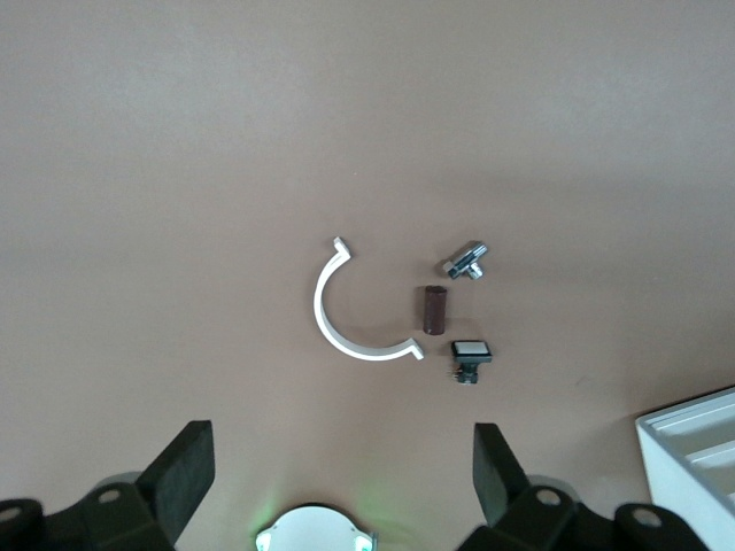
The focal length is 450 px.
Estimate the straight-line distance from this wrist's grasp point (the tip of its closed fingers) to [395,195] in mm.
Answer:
430

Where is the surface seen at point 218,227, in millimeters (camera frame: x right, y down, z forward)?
(-194, -67, 566)

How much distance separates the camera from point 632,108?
52.9cm

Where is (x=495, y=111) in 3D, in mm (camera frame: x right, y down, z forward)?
(148, -201, 528)

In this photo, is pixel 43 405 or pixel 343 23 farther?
pixel 43 405

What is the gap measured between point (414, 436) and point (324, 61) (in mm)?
531

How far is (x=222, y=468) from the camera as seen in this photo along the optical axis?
2.263ft

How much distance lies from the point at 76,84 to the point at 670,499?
37.67 inches

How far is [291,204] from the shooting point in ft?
1.833

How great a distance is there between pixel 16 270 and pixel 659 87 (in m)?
0.838

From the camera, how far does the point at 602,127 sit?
536 millimetres

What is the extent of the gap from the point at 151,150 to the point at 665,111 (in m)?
0.622

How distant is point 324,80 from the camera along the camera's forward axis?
1.682 feet

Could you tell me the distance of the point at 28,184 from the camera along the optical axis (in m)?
0.544

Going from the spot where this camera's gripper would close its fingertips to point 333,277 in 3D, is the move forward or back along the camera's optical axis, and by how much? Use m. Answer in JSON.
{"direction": "forward", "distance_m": 0.427}

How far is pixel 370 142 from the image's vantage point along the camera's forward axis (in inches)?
21.11

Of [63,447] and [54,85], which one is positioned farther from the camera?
[63,447]

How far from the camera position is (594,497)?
2.380ft

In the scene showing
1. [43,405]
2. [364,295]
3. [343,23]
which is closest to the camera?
[343,23]

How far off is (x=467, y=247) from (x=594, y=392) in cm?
30.3

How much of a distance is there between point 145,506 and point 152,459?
0.674 metres

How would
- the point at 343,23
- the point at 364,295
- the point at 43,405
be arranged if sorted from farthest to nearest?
the point at 43,405 → the point at 364,295 → the point at 343,23

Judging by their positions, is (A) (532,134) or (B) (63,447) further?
(B) (63,447)

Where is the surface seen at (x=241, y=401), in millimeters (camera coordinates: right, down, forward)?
(-189, 177, 650)

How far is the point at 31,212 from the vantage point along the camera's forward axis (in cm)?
55.5

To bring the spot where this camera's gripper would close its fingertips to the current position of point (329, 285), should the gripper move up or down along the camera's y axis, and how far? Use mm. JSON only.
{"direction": "up", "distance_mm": 56}

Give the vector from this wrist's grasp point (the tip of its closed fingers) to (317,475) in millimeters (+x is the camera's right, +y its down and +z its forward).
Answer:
(-74, 245, 533)
